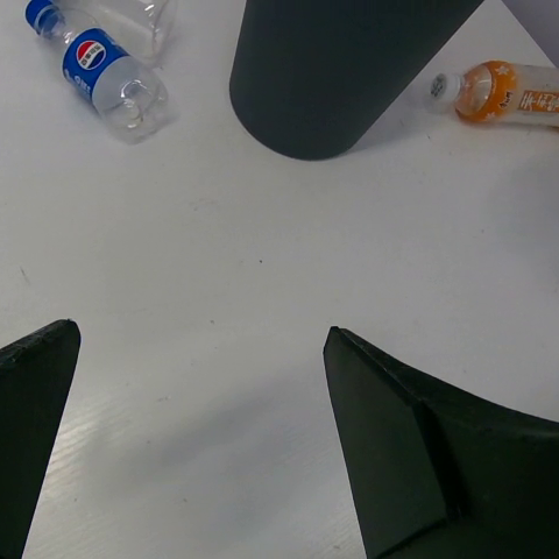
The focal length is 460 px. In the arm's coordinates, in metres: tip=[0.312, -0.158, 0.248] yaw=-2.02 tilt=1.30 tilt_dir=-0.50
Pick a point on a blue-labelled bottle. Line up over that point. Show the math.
Blue-labelled bottle: at (128, 96)
Where the gripper would land: (150, 419)
Error right in the picture: about -0.043 m
Error up in the picture: about 0.268 m
Picture right, in the arm's axes = (cos(yaw), sin(yaw)) = (cos(-2.02), sin(-2.02)) = (-0.434, -0.901)
Picture up, in the arm's axes = (-sin(yaw), cos(yaw)) = (0.901, -0.434)
Move = error right * picture right + error up * picture up = -0.043 * (-0.434, -0.901) + 0.268 * (0.901, -0.434) = (0.260, -0.078) m
Target = tip + move = (0.312, -0.158) + (0.260, -0.078) = (0.572, -0.236) m
Distance to move = sqrt(0.260^2 + (-0.078)^2) = 0.271 m
Lined up to begin with (within 0.02 m)? 0.271 >= 0.02, so no
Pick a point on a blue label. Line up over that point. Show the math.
Blue label: at (92, 51)
Where the gripper would land: (150, 419)
Error right in the picture: about -0.077 m
Error up in the picture: about 0.299 m
Picture right, in the arm's axes = (cos(yaw), sin(yaw)) = (cos(-2.02), sin(-2.02)) = (-0.434, -0.901)
Picture up, in the arm's axes = (-sin(yaw), cos(yaw)) = (0.901, -0.434)
Move = error right * picture right + error up * picture up = -0.077 * (-0.434, -0.901) + 0.299 * (0.901, -0.434) = (0.303, -0.060) m
Target = tip + move = (0.312, -0.158) + (0.303, -0.060) = (0.615, -0.218) m
Distance to move = sqrt(0.303^2 + (-0.060)^2) = 0.309 m
Lined up to begin with (within 0.02 m)? 0.309 >= 0.02, so no
